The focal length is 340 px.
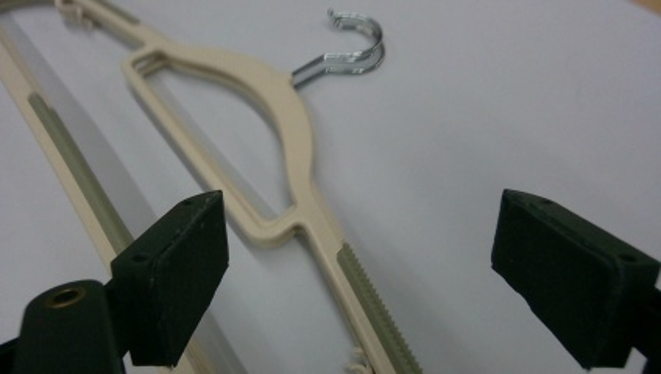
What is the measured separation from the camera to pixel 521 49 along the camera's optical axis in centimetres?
23.4

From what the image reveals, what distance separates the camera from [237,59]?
0.719 ft

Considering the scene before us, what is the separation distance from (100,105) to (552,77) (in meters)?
0.290

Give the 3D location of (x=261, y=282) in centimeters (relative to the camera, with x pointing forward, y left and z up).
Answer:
(15.7, 3.2, -4.5)

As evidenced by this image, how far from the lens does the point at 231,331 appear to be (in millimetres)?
146

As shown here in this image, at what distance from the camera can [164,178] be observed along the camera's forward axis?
18.2cm

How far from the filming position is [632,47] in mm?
236

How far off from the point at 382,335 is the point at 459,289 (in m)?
0.042

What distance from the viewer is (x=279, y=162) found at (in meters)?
0.188

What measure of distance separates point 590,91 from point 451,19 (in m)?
0.105

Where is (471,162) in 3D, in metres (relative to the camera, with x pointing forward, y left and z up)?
(0.190, -0.079, 0.013)

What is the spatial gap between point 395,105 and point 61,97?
208mm

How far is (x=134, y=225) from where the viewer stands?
0.556 ft

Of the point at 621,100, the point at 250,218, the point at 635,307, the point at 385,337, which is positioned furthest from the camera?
the point at 621,100

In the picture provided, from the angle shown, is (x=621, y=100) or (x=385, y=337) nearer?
(x=385, y=337)

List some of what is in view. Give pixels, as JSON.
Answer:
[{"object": "hanger", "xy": [289, 133]}]

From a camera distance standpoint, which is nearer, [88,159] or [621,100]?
[88,159]

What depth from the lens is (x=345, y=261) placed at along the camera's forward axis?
0.520 feet
